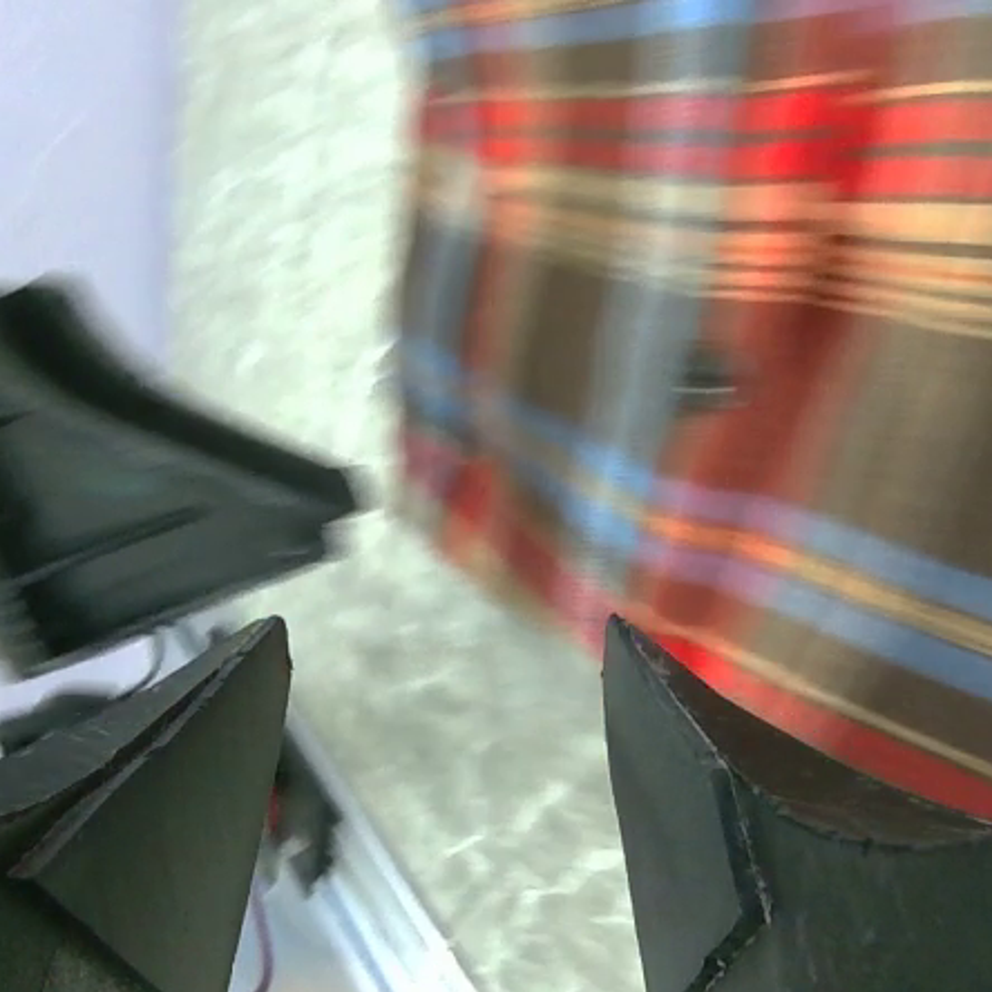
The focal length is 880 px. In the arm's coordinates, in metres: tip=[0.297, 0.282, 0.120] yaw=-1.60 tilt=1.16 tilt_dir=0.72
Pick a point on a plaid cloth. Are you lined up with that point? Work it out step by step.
Plaid cloth: at (785, 289)
Going straight down, the gripper lands at: (758, 590)
Error right in the picture ≈ 0.005 m
Error up in the picture ≈ 0.063 m
Picture right, in the arm's axes = (cos(yaw), sin(yaw)) = (cos(-1.60), sin(-1.60)) = (-0.029, -1.000)
Picture up, in the arm's axes = (-sin(yaw), cos(yaw)) = (1.000, -0.029)
Move = error right * picture right + error up * picture up = 0.005 * (-0.029, -1.000) + 0.063 * (1.000, -0.029) = (0.063, -0.007) m
New position = tip + move = (0.297, 0.282) + (0.063, -0.007) = (0.360, 0.275) m
Length of the move = sqrt(0.063^2 + (-0.007)^2) = 0.063 m
Lined up (within 0.02 m)? 0.063 >= 0.02, so no
